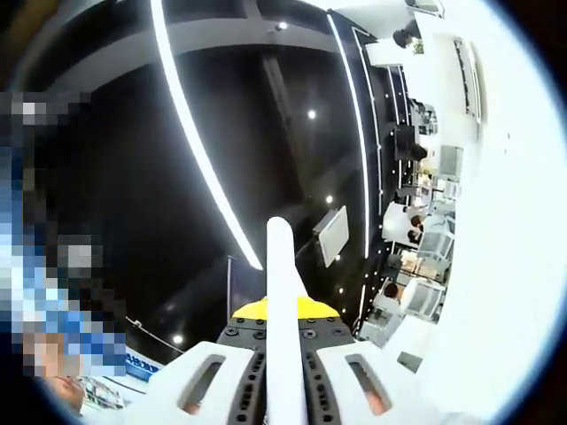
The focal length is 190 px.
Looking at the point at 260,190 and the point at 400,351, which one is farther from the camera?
the point at 260,190

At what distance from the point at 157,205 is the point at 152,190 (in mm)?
169

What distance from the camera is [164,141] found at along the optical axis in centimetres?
152.4

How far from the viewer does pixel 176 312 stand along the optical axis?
1.941 m

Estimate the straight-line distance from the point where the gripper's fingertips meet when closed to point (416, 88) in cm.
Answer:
89.0

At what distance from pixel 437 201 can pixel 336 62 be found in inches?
132.31

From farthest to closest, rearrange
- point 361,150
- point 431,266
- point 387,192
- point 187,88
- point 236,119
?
point 387,192
point 361,150
point 431,266
point 236,119
point 187,88

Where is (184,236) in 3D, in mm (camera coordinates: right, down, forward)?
(-1143, 254, 1920)

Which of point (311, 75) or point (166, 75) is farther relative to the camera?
point (311, 75)

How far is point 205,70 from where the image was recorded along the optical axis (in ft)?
5.038

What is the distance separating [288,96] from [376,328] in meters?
4.220

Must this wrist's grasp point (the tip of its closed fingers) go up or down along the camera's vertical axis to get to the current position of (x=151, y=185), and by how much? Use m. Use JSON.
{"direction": "up", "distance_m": 0.357}

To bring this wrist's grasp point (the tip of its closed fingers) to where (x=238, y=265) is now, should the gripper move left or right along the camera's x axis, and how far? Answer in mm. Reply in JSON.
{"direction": "left", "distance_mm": 208}

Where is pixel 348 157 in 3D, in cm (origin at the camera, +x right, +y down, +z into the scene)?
(136.2, -122.3, 367.1)

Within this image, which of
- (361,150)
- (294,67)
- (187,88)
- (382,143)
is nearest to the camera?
(187,88)

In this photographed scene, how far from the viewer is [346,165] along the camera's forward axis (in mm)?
3676

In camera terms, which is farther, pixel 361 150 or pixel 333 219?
pixel 361 150

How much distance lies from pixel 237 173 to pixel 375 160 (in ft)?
12.940

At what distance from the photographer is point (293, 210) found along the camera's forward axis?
2.970 meters

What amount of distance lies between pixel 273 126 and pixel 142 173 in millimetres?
1770

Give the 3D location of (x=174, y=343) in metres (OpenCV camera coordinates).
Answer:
(-1.619, 1.901, 1.888)

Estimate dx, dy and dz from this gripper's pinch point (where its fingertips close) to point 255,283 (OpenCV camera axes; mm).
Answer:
(-131, 231, 605)

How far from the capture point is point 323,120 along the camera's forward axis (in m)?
2.973

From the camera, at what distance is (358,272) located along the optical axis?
16.518 feet

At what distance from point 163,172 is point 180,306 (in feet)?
5.597

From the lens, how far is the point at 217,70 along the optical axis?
63.81 inches

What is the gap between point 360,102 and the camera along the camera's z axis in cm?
355.8
